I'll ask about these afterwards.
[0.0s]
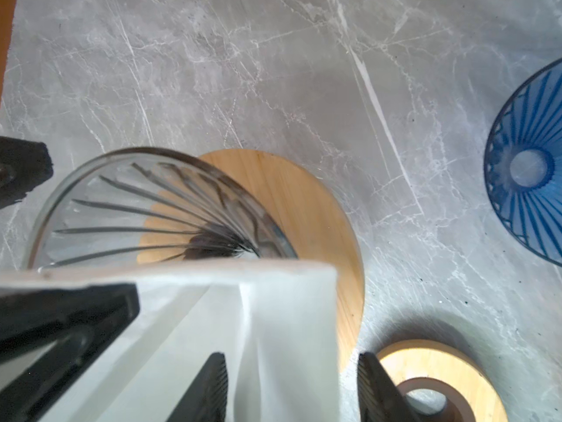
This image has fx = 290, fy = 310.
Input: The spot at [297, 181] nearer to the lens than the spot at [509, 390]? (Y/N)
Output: Y
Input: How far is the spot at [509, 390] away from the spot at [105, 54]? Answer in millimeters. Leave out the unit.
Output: 461
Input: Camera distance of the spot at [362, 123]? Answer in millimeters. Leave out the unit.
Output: 231
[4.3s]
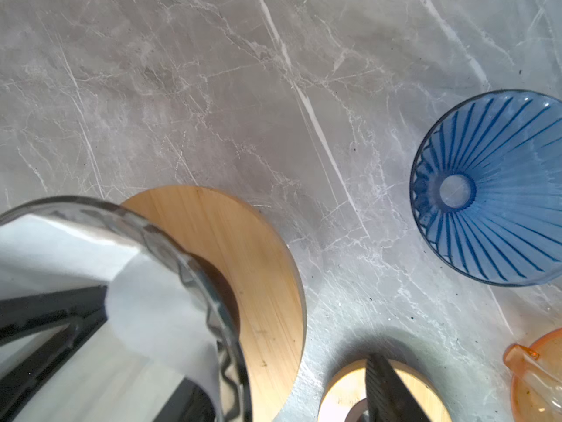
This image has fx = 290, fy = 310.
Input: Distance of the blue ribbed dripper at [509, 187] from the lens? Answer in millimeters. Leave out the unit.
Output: 183
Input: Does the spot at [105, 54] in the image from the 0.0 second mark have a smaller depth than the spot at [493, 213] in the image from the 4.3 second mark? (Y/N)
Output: N
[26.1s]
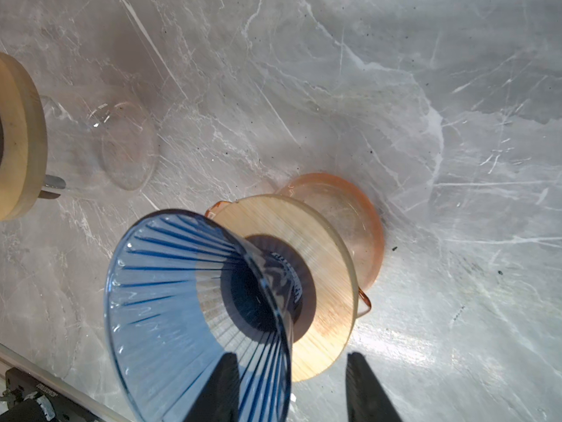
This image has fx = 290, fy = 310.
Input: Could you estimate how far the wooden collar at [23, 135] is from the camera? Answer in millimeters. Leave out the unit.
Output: 208
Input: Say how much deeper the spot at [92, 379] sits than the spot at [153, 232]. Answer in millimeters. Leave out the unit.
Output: 289
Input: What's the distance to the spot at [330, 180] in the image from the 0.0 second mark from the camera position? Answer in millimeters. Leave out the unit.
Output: 244
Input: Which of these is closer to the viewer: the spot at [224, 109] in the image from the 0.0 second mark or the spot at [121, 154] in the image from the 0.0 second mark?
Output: spot at [121, 154] in the image from the 0.0 second mark
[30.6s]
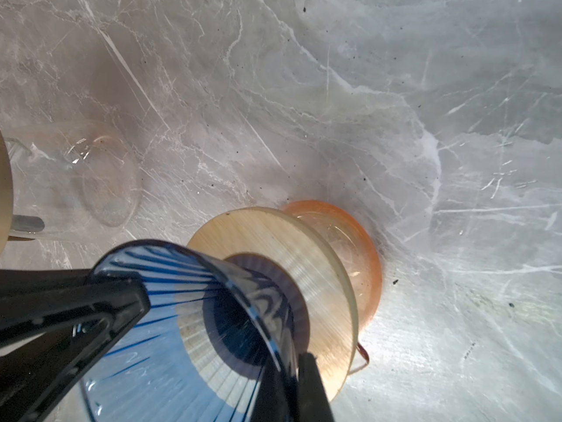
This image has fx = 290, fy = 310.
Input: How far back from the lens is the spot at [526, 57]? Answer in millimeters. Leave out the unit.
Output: 166
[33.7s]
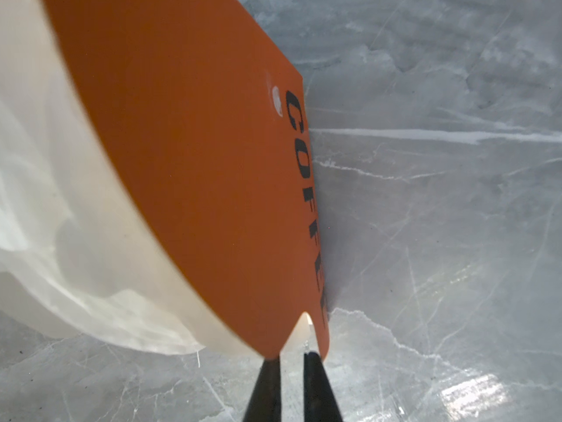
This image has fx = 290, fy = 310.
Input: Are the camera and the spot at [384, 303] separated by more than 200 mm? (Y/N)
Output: N
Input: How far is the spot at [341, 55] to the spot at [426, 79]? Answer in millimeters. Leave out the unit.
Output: 44
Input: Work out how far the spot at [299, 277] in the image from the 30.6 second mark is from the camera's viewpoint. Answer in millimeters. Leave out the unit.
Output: 136
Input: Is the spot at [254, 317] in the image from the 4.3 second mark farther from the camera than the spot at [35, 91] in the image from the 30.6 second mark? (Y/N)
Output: N
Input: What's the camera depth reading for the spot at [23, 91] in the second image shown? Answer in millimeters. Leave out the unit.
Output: 315
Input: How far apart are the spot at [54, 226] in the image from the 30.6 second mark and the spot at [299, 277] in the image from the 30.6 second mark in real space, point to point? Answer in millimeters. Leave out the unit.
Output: 370
